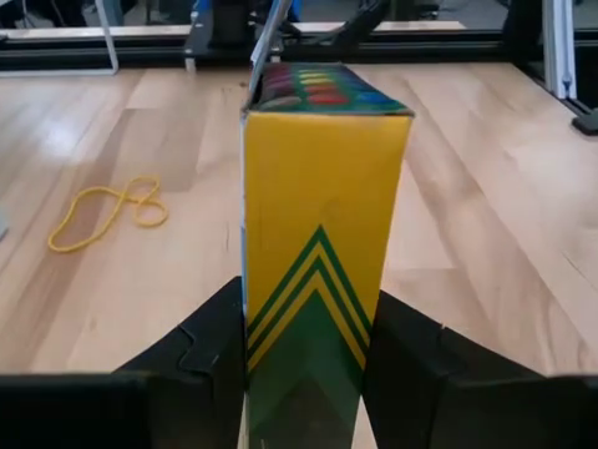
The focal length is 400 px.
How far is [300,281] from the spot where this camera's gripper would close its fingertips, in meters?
0.04

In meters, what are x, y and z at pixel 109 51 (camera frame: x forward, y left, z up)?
(0.479, 0.235, 0.214)

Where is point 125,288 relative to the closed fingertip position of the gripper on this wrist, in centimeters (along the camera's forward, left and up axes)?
(13.1, 10.8, -2.0)

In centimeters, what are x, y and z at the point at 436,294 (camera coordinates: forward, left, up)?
(25.0, -8.2, -4.2)

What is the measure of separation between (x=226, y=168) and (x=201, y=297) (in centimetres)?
13.7

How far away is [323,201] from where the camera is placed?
6.8cm

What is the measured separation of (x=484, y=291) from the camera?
0.26 meters

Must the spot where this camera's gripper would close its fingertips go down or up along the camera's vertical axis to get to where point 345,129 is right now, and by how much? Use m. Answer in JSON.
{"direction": "up", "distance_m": 0.035}

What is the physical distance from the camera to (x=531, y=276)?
10.45 inches

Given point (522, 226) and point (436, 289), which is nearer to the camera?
point (436, 289)

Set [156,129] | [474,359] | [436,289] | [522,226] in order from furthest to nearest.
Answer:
[156,129]
[522,226]
[436,289]
[474,359]

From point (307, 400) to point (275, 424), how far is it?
1.0cm

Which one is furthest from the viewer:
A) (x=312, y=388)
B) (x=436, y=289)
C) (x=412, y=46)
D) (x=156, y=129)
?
(x=412, y=46)

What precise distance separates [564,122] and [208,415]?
0.48 metres

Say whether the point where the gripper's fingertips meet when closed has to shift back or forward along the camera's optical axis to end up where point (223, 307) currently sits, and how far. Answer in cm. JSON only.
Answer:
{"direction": "back", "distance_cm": 2.5}

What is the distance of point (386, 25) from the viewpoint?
585mm

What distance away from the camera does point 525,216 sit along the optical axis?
0.31 meters

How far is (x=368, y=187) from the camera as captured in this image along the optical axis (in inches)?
2.66

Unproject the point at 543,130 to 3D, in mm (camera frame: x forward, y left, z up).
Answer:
(412, -236, 91)

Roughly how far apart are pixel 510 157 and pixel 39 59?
0.55 meters

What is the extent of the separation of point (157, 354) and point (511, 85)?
0.54 metres

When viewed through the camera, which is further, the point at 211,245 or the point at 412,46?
the point at 412,46

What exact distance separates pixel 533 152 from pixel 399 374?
0.37 m

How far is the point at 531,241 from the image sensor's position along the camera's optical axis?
29.0 cm

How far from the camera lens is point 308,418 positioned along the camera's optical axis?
0.295 ft

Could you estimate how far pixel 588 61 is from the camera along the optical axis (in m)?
0.55

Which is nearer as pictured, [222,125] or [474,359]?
[474,359]
